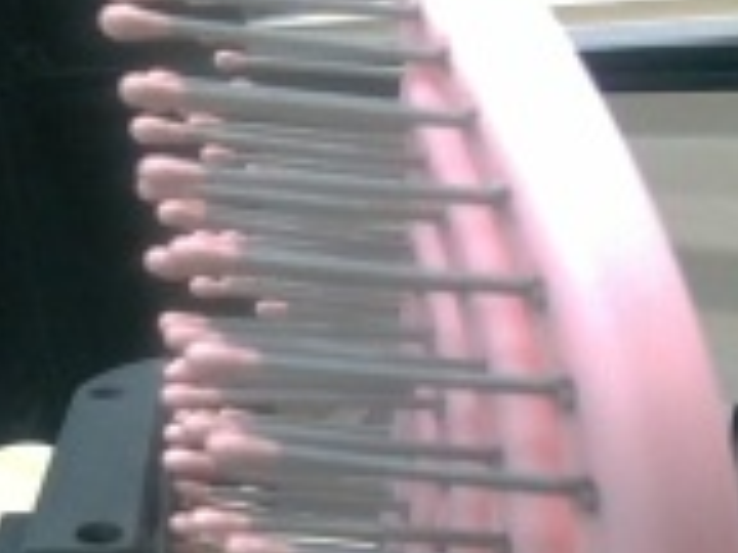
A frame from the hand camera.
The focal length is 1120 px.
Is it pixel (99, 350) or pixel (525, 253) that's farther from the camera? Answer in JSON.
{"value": "pixel (99, 350)"}

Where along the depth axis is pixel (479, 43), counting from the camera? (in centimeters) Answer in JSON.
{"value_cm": 7.7}

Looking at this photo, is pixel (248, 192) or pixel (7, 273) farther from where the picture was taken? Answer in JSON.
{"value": "pixel (7, 273)"}

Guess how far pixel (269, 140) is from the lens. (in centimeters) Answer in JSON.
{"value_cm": 8.6}

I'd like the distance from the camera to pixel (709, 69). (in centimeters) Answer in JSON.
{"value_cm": 96.5}

